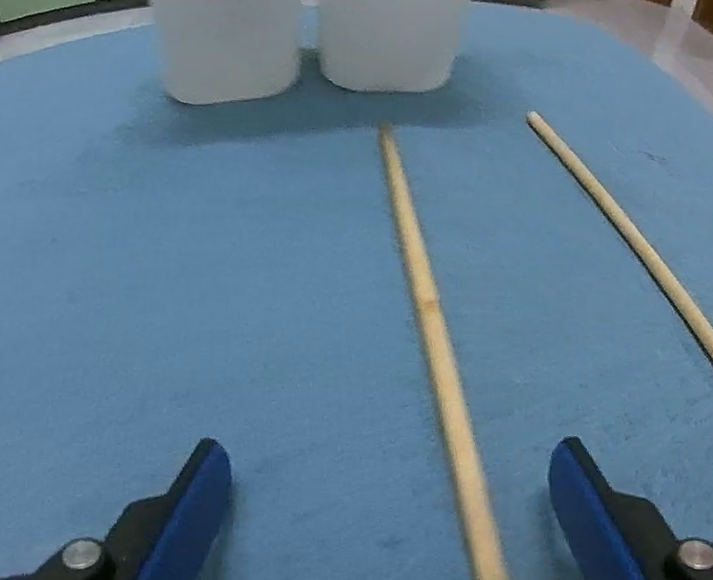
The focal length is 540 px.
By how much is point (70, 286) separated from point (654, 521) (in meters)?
0.174

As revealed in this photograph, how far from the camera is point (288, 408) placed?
137mm

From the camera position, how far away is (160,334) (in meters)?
0.150

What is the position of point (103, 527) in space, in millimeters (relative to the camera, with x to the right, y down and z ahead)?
(-63, 57, 113)

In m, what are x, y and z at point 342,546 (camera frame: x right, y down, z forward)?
(-0.004, 0.058, 0.114)

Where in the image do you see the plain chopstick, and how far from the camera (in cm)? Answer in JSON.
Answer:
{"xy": [445, 381], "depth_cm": 13.8}

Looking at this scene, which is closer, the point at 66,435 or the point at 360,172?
the point at 66,435

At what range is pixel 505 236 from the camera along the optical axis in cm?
18.2

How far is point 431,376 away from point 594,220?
0.098m

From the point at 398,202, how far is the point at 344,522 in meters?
0.110

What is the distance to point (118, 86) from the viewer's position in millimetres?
248

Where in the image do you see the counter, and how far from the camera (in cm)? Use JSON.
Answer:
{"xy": [39, 282], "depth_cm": 16.2}

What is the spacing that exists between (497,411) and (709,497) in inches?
2.69

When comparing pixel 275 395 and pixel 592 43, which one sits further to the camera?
pixel 592 43

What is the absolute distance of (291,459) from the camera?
5.03 inches

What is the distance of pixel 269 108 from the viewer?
0.758 ft

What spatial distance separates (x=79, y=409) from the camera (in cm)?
13.3

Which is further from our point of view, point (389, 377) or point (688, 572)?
point (389, 377)

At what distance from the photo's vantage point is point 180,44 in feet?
0.690
